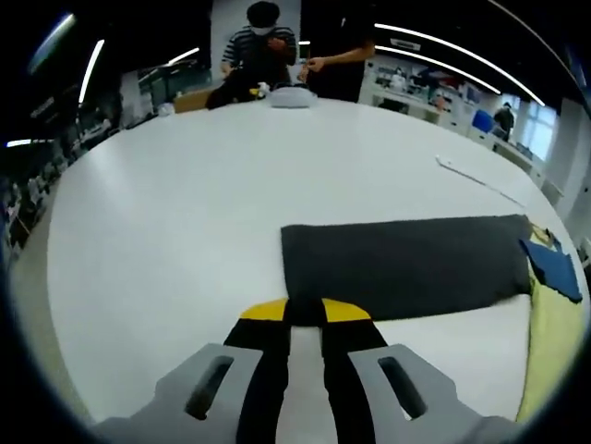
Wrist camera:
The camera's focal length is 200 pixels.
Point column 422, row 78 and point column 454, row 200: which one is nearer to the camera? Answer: point column 454, row 200
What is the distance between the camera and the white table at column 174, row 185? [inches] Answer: about 9.3 in
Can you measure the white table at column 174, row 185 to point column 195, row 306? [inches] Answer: about 7.7 in
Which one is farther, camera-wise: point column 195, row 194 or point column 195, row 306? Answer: point column 195, row 194
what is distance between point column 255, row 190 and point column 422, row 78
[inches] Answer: about 219.3 in
